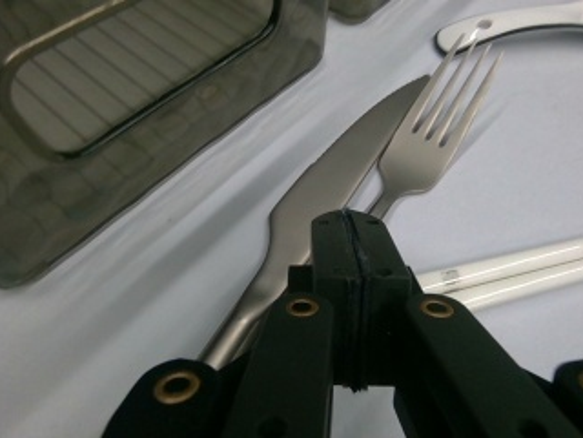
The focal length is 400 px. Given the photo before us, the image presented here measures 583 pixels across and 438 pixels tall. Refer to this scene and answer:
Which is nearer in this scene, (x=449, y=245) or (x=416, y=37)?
(x=449, y=245)

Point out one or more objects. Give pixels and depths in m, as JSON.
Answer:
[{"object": "fork", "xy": [432, 137], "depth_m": 0.154}, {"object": "knife", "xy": [334, 183], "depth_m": 0.143}]

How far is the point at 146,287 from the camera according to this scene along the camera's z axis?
0.417ft

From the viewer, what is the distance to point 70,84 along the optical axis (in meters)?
0.096

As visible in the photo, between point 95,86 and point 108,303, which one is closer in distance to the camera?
point 95,86

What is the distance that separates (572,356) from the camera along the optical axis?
0.383 feet

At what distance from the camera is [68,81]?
9.5 cm

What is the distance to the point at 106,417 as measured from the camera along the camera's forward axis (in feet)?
0.360

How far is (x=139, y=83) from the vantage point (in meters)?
0.111

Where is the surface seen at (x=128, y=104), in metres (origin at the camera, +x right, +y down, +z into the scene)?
(-0.046, -0.032, 0.113)

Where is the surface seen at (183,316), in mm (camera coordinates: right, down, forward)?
(-33, 30, 123)

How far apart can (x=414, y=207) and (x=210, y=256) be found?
7.3 cm

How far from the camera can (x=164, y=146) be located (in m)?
0.132

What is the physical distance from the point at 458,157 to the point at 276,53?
80 mm

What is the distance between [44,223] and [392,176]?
0.369 feet

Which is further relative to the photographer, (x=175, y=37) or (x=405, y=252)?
(x=405, y=252)

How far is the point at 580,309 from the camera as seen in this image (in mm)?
123

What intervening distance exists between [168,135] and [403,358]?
0.099 meters
